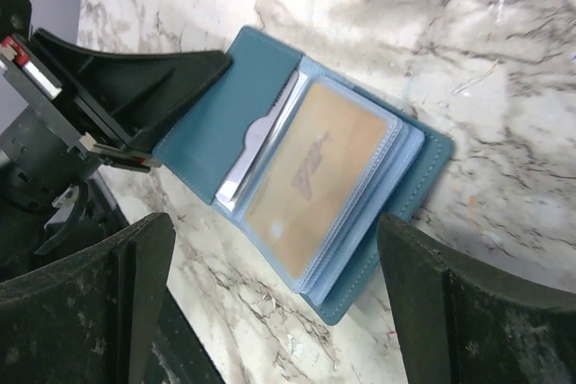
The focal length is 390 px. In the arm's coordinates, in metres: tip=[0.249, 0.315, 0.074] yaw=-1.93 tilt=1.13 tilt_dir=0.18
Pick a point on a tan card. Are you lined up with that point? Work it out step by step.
Tan card: at (321, 170)
Where the gripper would land, going straight down: (341, 213)
Gap right in the image ≈ -0.014 m
Gap up in the image ≈ 0.019 m
Image right, in the arm's axes = (cos(yaw), sin(yaw)) = (cos(-1.93), sin(-1.93)) = (-0.352, -0.936)
Image up, in the arm's axes = (-sin(yaw), cos(yaw)) = (0.936, -0.352)
Move = gap right × image right + gap up × image up = -0.014 × (-0.352, -0.936) + 0.019 × (0.936, -0.352) = (0.023, 0.006) m
Target = tip + move = (0.249, 0.315) + (0.023, 0.006) = (0.272, 0.321) m
Distance to move = √(0.023² + 0.006²) = 0.024 m
Lined up (within 0.02 m)? 0.024 ≥ 0.02, so no
